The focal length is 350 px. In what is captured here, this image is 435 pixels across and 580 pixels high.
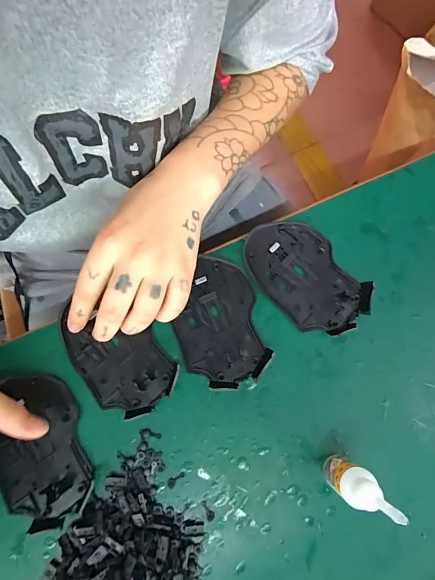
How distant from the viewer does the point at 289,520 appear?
25.9cm

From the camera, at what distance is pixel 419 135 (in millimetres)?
512

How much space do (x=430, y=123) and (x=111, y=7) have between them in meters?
0.484

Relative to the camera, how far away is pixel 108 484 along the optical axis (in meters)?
0.264

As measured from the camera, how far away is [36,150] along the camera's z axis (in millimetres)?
241

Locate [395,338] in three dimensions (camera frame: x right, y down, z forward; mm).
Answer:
(152, 41, 297)

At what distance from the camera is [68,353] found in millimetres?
288

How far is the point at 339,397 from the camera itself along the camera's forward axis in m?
0.281

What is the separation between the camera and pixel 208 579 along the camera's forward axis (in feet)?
0.815

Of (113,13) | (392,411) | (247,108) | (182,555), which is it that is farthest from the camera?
(247,108)

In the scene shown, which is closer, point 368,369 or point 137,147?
point 137,147

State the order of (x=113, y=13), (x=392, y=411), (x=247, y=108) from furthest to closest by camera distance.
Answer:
(x=247, y=108) > (x=392, y=411) > (x=113, y=13)

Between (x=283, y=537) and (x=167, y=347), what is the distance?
6.49 inches

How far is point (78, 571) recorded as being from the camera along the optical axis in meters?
0.238

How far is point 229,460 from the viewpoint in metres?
0.271

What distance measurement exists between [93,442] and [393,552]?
0.239 meters

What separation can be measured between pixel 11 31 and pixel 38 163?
9.1 centimetres

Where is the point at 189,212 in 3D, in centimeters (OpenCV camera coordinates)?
(-2.2, -6.2, 27.8)

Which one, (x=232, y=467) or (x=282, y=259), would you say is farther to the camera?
(x=282, y=259)

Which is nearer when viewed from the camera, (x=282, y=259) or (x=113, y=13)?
(x=113, y=13)

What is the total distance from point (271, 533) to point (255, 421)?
3.09 inches

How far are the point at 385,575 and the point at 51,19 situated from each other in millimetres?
405

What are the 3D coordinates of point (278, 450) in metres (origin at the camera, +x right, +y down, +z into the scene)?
(0.048, 0.126, 0.273)
